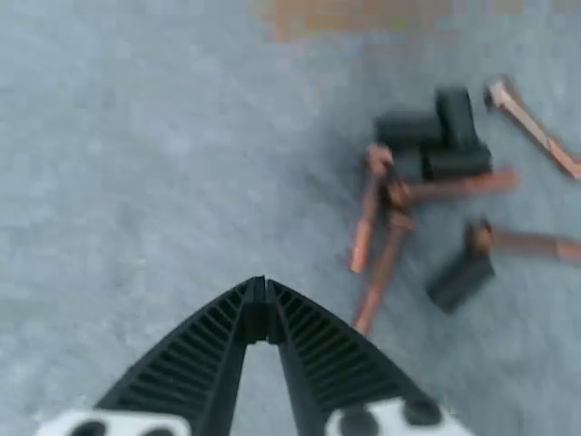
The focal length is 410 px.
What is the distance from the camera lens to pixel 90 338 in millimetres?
247

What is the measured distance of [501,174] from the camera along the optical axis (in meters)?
0.241

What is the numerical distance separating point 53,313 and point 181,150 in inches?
4.98

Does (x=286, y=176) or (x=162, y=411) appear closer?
(x=162, y=411)

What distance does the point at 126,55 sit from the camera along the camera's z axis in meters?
0.275

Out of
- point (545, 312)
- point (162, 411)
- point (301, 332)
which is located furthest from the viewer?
point (545, 312)

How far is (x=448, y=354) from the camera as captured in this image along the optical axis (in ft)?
0.768

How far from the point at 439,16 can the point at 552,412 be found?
0.244 metres

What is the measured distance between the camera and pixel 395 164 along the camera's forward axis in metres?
0.241

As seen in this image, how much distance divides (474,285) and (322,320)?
0.147m

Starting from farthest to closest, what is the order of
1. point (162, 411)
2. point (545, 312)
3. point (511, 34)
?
1. point (511, 34)
2. point (545, 312)
3. point (162, 411)

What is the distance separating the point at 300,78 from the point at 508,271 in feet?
0.563

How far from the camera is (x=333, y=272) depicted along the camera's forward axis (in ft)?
0.798

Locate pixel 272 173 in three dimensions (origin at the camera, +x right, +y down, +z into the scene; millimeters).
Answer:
(-10, -28, 254)

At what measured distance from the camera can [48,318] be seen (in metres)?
0.250

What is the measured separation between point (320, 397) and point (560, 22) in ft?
0.953

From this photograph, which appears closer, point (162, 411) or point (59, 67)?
point (162, 411)

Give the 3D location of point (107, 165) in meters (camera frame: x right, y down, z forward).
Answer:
(-0.115, -0.033, 0.261)

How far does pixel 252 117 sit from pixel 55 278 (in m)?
0.157

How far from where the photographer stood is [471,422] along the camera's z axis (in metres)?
0.230

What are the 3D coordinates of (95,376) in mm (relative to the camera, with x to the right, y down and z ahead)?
(-115, 94, 244)

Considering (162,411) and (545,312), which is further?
(545,312)

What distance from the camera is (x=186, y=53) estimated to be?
272 millimetres
